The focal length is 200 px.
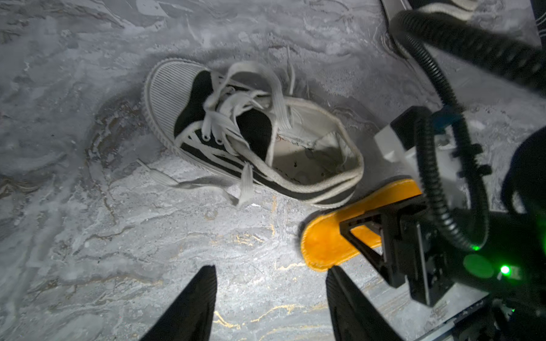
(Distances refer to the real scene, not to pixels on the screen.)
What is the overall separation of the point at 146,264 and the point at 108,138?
0.133 metres

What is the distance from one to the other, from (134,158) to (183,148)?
66 millimetres

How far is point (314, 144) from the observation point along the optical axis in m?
0.227

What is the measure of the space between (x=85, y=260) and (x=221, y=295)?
14.2cm

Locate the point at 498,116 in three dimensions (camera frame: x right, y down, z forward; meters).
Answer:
(0.374, -0.083, 0.337)

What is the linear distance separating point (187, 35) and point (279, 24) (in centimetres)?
11.5

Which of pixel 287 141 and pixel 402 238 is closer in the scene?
pixel 402 238

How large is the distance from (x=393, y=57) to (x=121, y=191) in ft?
1.273

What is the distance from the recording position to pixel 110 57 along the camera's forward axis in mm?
217

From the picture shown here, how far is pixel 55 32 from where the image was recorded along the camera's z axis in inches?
8.11

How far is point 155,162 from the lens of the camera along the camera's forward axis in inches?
8.84

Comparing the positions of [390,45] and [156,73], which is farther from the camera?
[390,45]

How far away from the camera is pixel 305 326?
258mm

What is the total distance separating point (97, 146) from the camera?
213 millimetres

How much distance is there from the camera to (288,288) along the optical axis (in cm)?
25.4

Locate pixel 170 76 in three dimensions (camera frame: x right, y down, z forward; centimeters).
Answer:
(-10.0, -8.7, 19.7)

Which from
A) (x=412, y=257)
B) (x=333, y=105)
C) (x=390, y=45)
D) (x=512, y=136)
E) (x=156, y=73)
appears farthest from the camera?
(x=512, y=136)

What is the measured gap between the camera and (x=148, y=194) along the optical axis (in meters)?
0.223

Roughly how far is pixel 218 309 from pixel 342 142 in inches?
8.67

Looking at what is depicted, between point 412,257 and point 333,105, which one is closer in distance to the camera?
point 412,257

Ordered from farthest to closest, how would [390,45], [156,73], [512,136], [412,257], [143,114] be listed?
1. [512,136]
2. [390,45]
3. [143,114]
4. [156,73]
5. [412,257]

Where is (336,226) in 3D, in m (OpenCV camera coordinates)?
(0.081, 0.066, 0.263)

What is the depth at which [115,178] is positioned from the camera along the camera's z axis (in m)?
0.216
